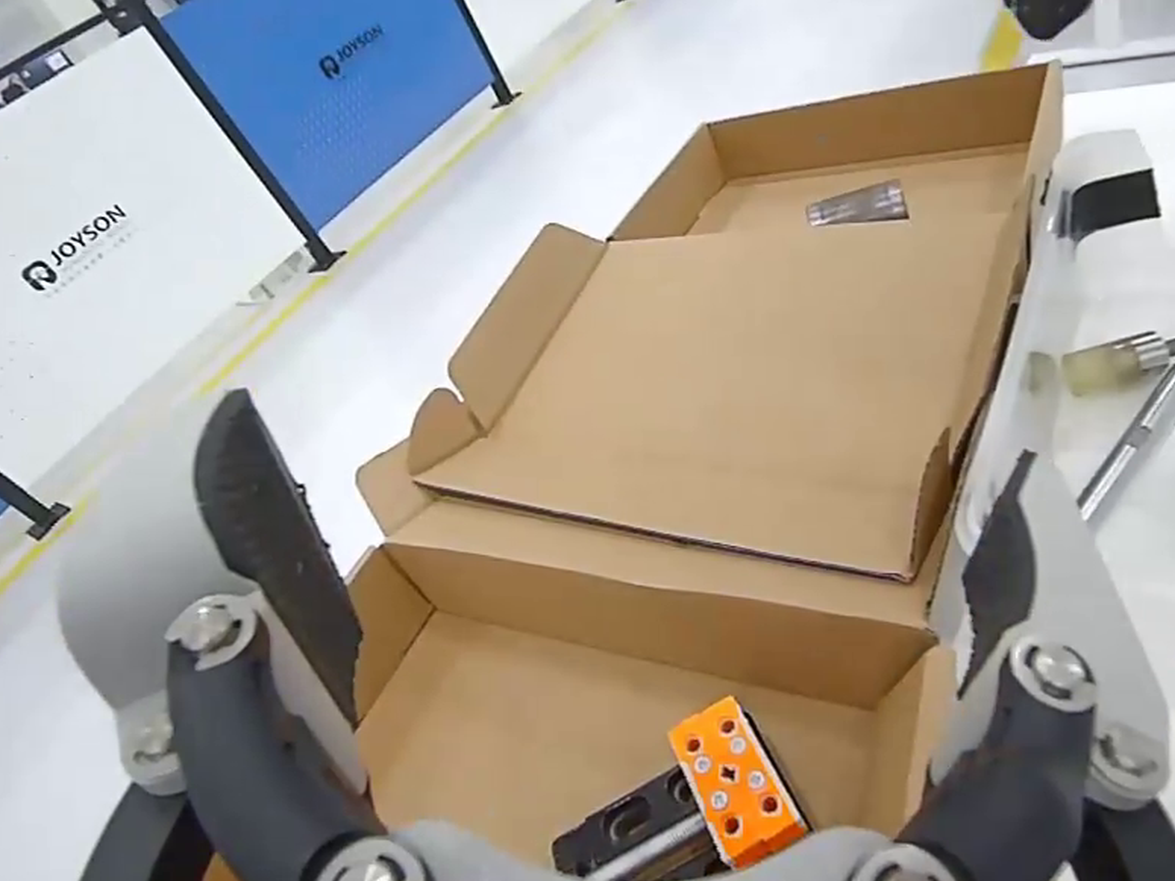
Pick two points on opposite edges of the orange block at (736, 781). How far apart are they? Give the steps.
Real size ≈ 3.1 cm
Edge pixels: (698, 802), (771, 763)
Size in the image = √((771 - 698)² + (802 - 763)²) = 83 px
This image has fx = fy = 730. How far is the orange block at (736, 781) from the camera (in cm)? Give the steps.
Distance from the camera = focal length × real size / size in the image = 730 × 3.1 / 83 = 27.3 cm
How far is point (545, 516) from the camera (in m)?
0.403
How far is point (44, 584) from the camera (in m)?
2.146
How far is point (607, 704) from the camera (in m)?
0.370
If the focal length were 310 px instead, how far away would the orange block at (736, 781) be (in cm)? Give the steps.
Distance from the camera = focal length × real size / size in the image = 310 × 3.1 / 83 = 11.6 cm
